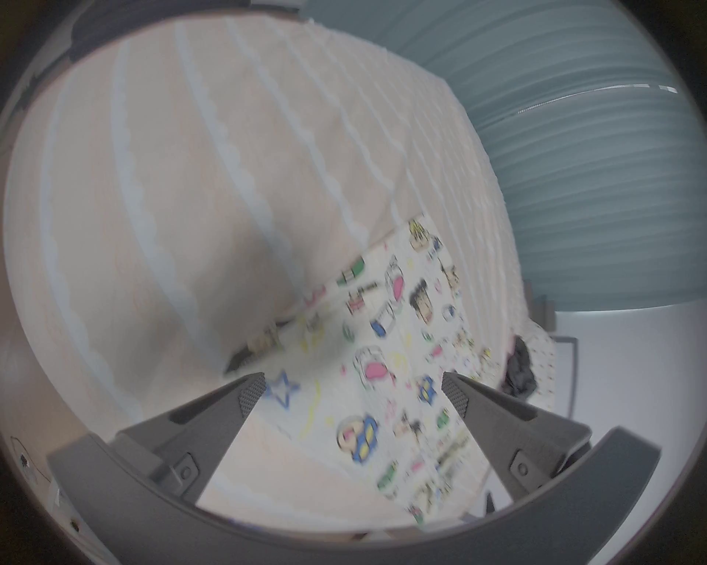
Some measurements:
Q1. Distance from camera: which is greater, the surface at x=352, y=123 or the surface at x=502, y=148? Return JSON.
A1. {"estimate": "surface at x=502, y=148"}

Q2. Give me the range from the camera to the surface at x=412, y=184. Report lengths in centimeters. Roughly is fine. Return JSON.
A2. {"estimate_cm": 26}

Q3. The surface at x=419, y=206 or the surface at x=285, y=188, farther from camera? Return JSON.
A3. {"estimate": "surface at x=419, y=206"}

Q4. The surface at x=516, y=279 and the surface at x=341, y=390: which is further from the camera? Return JSON.
A4. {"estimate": "surface at x=516, y=279"}

